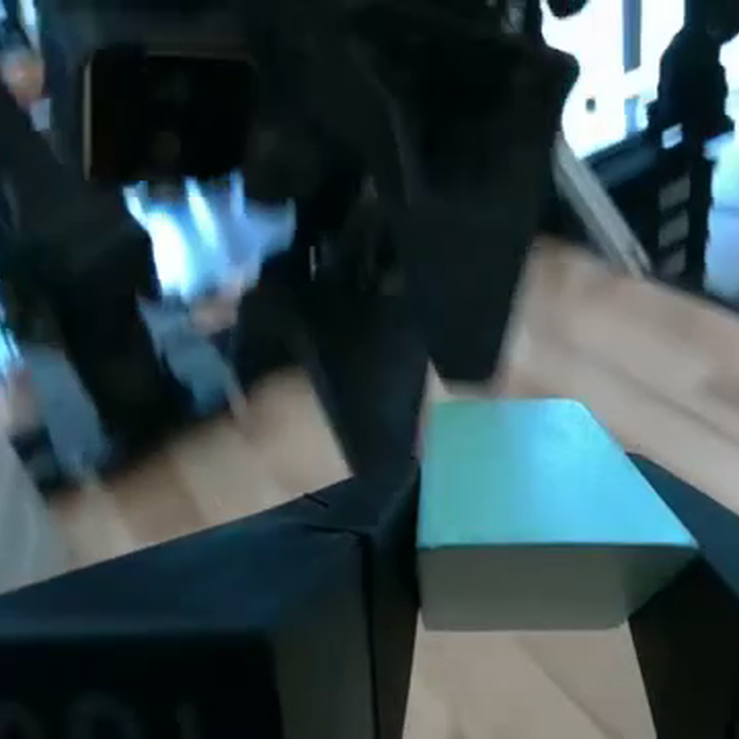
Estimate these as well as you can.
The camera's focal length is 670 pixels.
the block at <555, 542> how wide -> about 31 millimeters
